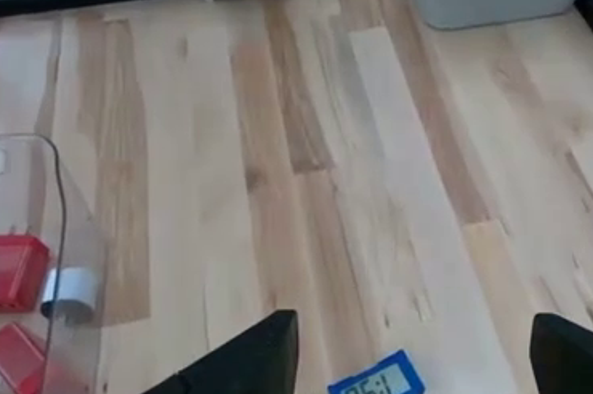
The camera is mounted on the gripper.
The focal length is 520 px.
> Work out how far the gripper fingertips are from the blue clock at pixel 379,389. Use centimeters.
approximately 27.1 cm
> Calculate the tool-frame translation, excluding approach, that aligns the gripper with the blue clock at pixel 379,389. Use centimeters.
left 0.3 cm; down 16.8 cm
